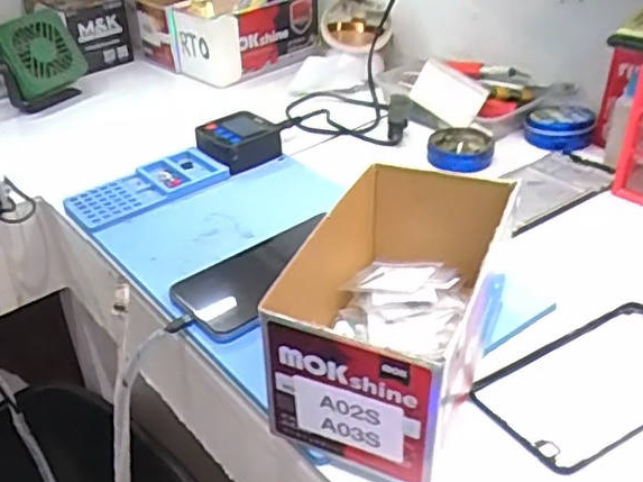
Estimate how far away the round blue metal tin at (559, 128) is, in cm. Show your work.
Opposite edges: (523, 125), (594, 127)
Physical span ≈ 7.2 cm
Span in pixels = √((594 − 523)² + (127 − 125)²) = 71 px
Focal length ≈ 670 px
Depth = focal length × physical span ÷ span in pixels = 670 × 7.2 ÷ 71 = 67.9 cm
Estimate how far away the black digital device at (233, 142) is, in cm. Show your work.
Opposite edges: (202, 152), (277, 125)
Physical span ≈ 8.2 cm
Span in pixels = √((277 − 202)² + (152 − 125)²) = 80 px
Depth = focal length × physical span ÷ span in pixels = 670 × 8.2 ÷ 80 = 68.7 cm
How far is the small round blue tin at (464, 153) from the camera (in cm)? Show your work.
Opposite edges: (427, 150), (494, 150)
Physical span ≈ 6.7 cm
Span in pixels = 494 − 427 = 67 px
Depth = focal length × physical span ÷ span in pixels = 670 × 6.7 ÷ 67 = 67.0 cm
